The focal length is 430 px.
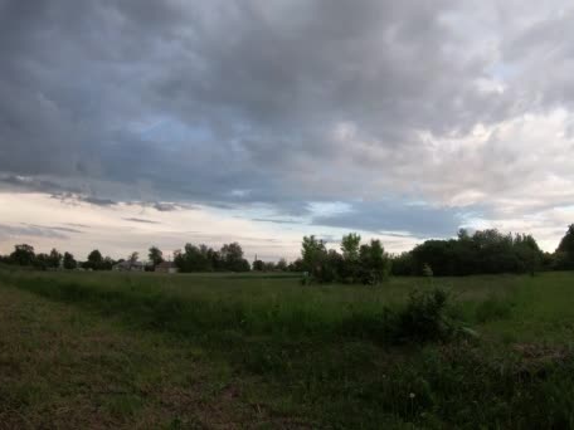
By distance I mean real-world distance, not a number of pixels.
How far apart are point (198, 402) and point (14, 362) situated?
3.62 metres

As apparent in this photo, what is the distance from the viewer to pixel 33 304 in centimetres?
1710

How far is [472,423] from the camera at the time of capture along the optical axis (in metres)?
4.52

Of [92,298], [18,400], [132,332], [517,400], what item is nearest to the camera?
[517,400]

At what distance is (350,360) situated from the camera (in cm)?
706

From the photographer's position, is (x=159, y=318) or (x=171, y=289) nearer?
(x=159, y=318)

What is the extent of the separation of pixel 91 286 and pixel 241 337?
13.6 metres

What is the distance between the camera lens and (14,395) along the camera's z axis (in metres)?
5.65

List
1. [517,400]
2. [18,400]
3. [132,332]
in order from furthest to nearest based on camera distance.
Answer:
1. [132,332]
2. [18,400]
3. [517,400]

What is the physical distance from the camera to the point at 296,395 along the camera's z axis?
5.87 metres

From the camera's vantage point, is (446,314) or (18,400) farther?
(446,314)

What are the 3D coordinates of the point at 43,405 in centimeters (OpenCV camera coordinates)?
(-287, 226, 540)

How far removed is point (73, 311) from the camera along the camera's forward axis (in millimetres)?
15214

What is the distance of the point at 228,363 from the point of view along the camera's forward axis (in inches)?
301

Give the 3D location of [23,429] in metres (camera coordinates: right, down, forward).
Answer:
(-2.71, 2.22, 4.73)

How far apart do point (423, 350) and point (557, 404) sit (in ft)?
8.69

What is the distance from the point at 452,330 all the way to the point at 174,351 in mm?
5302

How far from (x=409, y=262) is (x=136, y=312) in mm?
65496

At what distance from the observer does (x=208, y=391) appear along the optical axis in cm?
611

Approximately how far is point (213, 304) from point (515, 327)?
7678 mm

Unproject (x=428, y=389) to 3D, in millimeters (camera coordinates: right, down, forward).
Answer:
(1747, 2151, 5223)

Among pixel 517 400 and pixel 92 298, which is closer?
pixel 517 400

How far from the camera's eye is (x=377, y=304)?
399 inches
